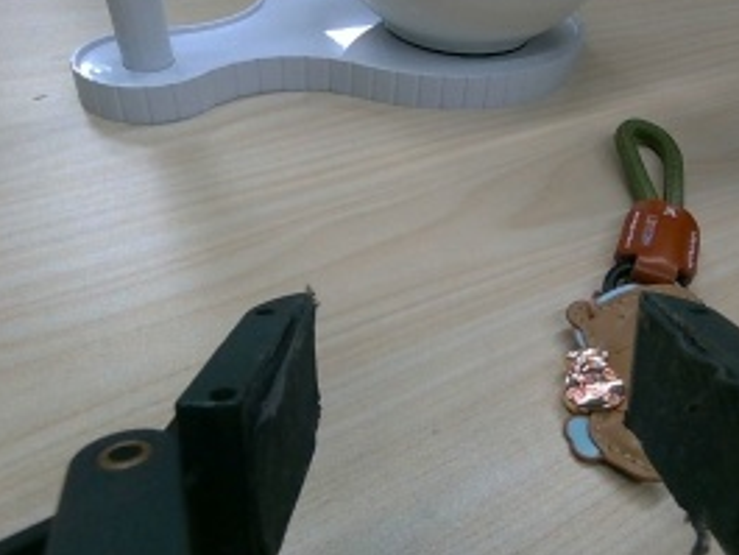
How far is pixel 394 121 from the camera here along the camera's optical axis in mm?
256

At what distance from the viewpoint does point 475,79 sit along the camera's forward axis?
261 mm

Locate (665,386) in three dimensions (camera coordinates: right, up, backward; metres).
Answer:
(0.044, -0.016, -0.086)

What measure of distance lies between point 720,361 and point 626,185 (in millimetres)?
171

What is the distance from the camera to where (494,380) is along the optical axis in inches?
6.21

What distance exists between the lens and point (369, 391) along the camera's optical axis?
154 millimetres

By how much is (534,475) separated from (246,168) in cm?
14.8

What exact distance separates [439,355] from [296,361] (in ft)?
0.277

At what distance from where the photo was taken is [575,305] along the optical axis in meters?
0.166

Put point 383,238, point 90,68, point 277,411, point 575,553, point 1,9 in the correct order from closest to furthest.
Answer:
point 277,411, point 575,553, point 383,238, point 90,68, point 1,9

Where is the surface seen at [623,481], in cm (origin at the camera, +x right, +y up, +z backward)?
(6.0, -4.8, -13.7)

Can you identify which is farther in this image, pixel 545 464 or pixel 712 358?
pixel 545 464

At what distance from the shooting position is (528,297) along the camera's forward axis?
7.15 inches

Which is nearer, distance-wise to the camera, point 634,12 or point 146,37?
point 146,37

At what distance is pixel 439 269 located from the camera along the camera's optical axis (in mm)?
190

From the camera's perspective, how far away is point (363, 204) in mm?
213

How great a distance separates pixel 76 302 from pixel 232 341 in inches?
4.35

